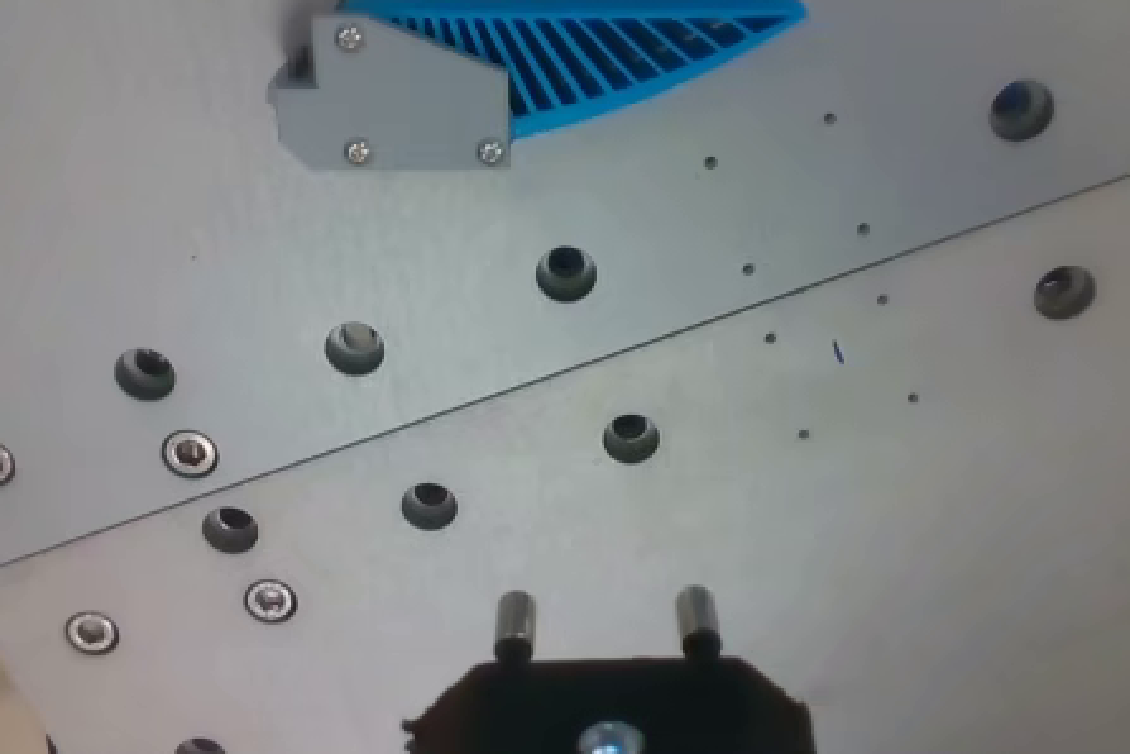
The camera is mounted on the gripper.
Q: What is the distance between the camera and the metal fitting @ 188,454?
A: approximately 49.6 cm
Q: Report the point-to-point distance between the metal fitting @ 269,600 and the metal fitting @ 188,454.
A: approximately 6.1 cm
